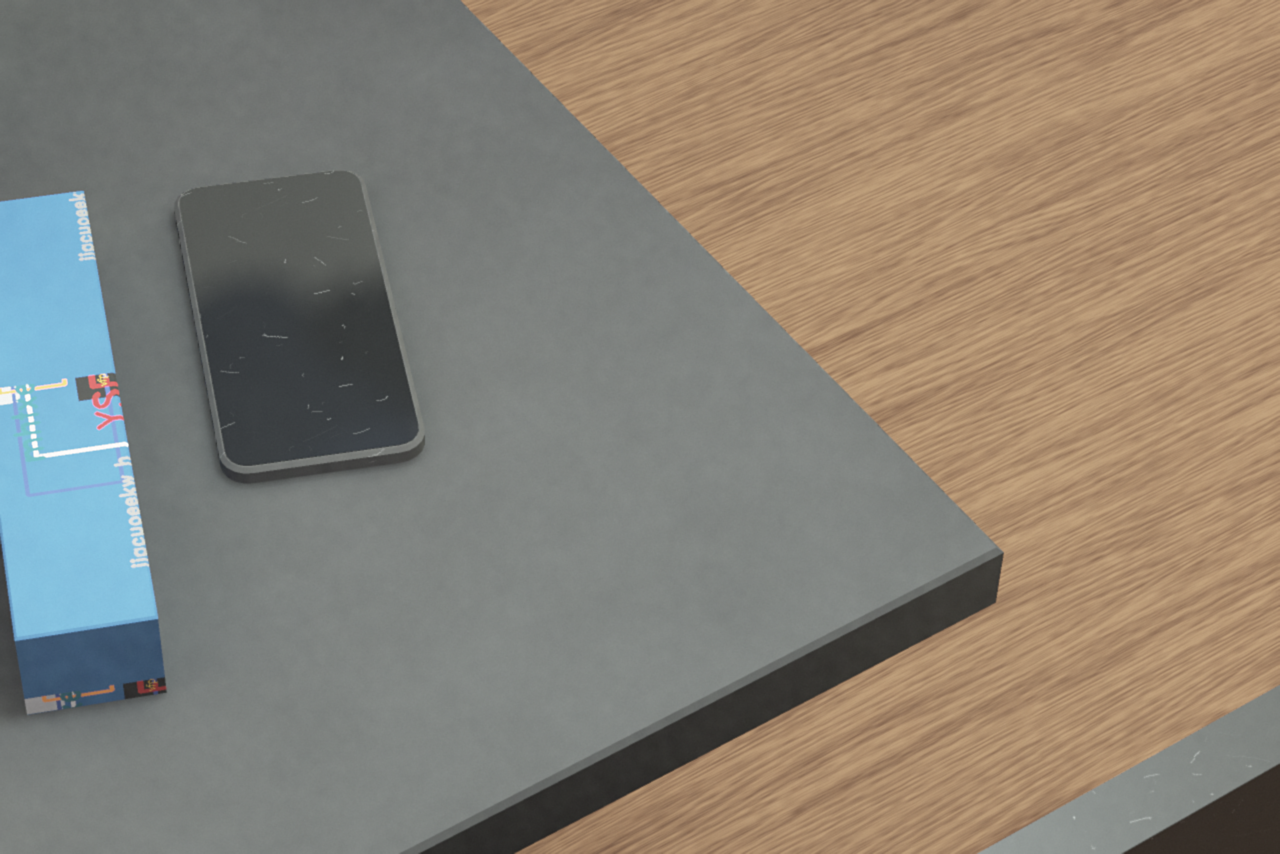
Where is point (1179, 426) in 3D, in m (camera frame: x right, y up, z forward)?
(0.362, 0.000, 2.236)

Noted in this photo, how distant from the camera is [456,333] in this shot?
1.19 metres

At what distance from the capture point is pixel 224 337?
3.843 feet

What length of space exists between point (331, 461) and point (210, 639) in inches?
3.24

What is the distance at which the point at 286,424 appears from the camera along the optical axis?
1.14 meters

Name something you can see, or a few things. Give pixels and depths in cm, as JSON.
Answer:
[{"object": "box", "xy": [68, 472], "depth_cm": 108.4}]

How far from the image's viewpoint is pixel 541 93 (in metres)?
1.28

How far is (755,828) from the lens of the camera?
199.4 centimetres

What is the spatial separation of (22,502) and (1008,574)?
115.4 cm

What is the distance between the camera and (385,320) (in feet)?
3.87

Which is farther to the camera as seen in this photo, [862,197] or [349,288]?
[862,197]

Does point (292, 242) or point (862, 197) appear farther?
point (862, 197)

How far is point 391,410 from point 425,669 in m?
0.11

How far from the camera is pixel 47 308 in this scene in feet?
3.73

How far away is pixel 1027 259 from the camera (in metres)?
2.35

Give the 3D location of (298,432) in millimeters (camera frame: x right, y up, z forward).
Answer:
(-117, -2, 1140)

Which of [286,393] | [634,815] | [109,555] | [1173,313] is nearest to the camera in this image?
[109,555]

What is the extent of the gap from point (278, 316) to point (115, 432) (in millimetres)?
102
